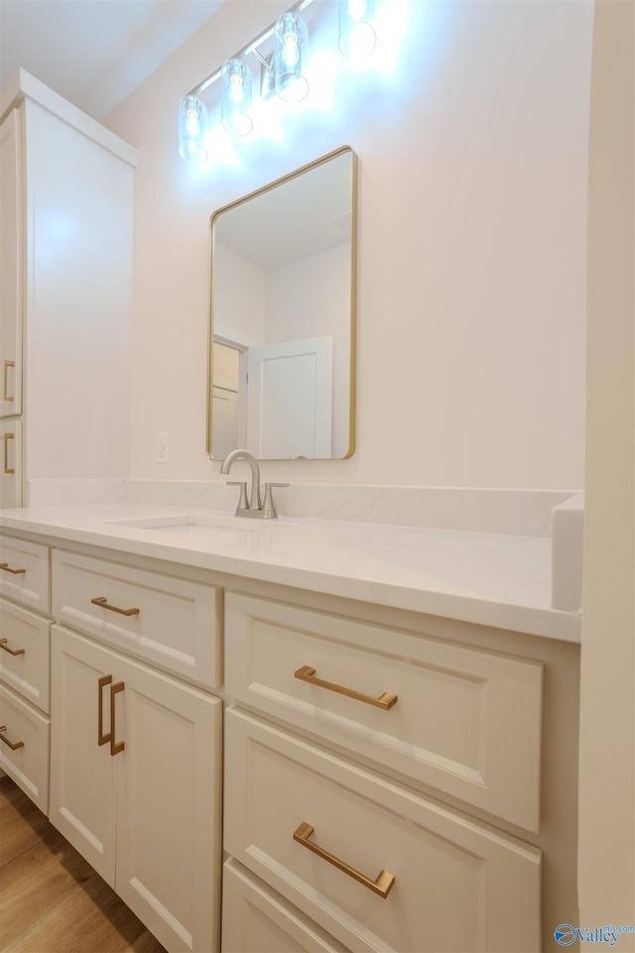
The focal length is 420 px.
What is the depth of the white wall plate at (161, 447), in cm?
169.3
